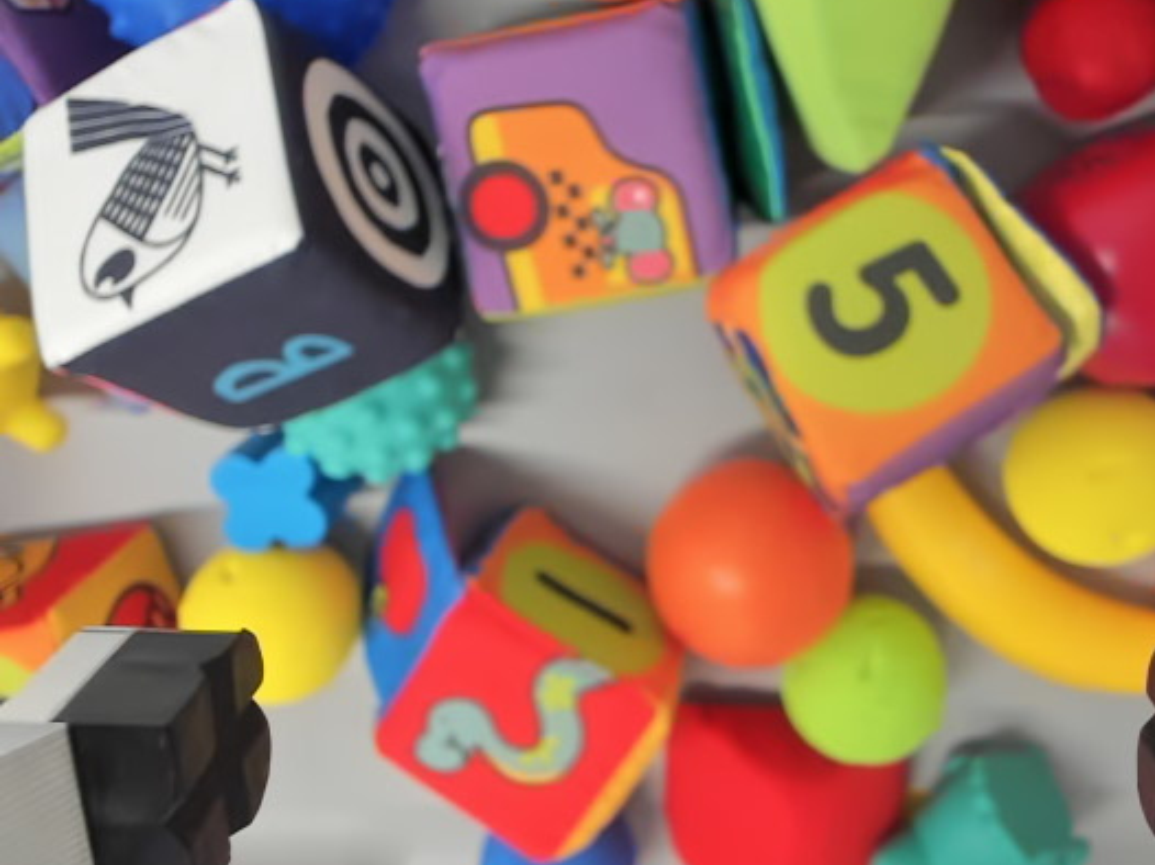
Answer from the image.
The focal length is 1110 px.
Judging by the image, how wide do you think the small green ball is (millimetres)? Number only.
59
